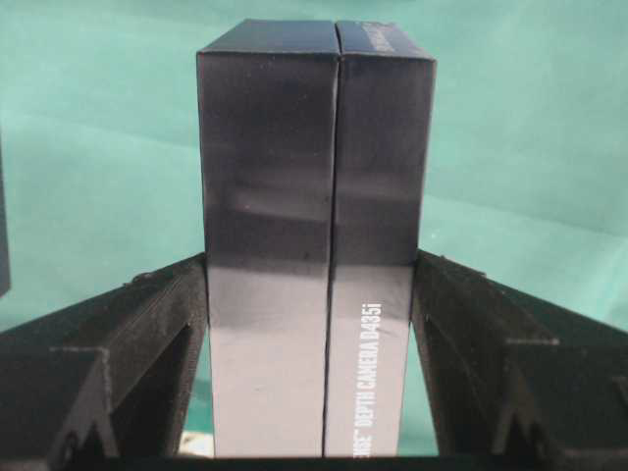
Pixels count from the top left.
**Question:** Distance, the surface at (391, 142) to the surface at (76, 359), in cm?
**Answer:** roughly 7.7 centimetres

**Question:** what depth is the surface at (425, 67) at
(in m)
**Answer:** roughly 0.128 metres

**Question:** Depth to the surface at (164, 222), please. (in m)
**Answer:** roughly 0.493 metres

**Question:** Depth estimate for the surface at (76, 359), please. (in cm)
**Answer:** roughly 8.8 centimetres

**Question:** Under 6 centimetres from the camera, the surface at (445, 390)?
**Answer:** no

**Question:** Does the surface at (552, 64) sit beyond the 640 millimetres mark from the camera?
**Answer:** no

